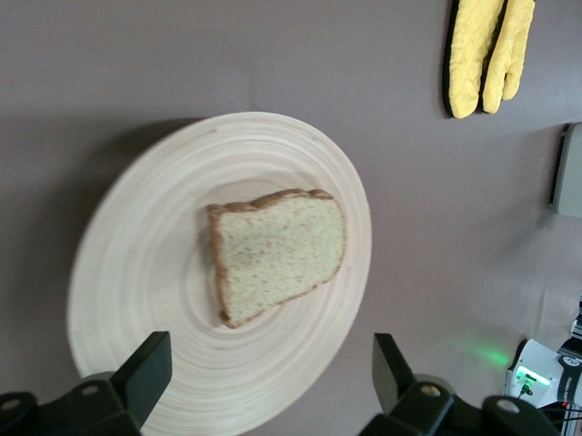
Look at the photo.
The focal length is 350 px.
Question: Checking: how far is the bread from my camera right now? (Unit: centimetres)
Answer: 33.9 cm.

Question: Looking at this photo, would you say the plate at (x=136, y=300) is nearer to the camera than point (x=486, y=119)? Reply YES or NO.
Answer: YES.

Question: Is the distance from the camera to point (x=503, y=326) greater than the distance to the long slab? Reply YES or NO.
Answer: I don't see a long slab.

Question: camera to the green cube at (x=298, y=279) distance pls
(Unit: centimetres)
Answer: This image doesn't seem to have a green cube in it.

